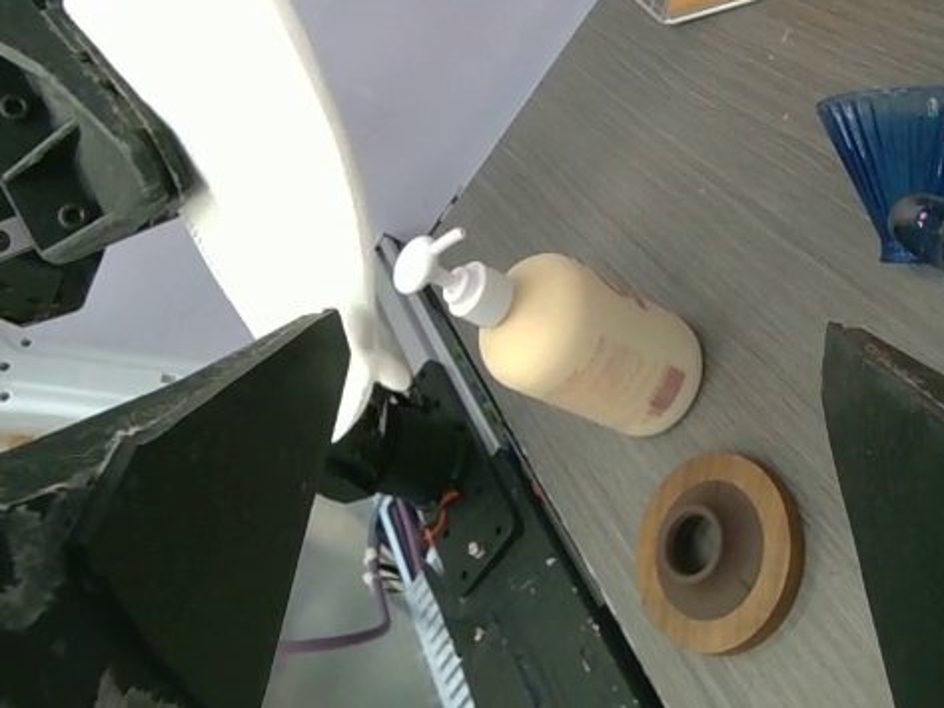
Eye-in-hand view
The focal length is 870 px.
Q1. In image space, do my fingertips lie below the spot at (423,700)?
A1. No.

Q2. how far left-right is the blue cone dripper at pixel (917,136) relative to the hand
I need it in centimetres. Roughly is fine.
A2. 15 centimetres to the right, approximately.

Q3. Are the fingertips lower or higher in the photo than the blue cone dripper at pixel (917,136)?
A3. In the photo, the fingertips appear lower than the blue cone dripper at pixel (917,136).

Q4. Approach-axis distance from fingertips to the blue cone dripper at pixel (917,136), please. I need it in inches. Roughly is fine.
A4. 8 inches ahead.

